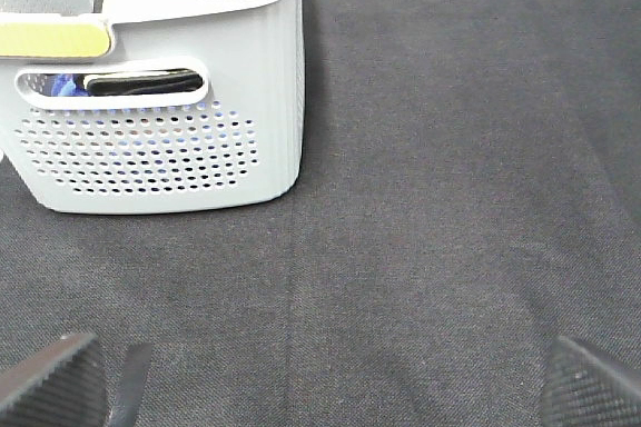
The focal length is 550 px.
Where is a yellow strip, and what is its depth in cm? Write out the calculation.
Pixel: (41, 37)
Edge pixels: (42, 21), (42, 57)
Size in the image = 57 - 21 = 36 px
True size ≈ 2.1 cm
Depth = focal length * true size / size in the image = 550 * 2.1 / 36 = 32.1 cm
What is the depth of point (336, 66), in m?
0.586
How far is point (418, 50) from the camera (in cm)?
59.8
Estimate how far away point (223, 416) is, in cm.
35.4
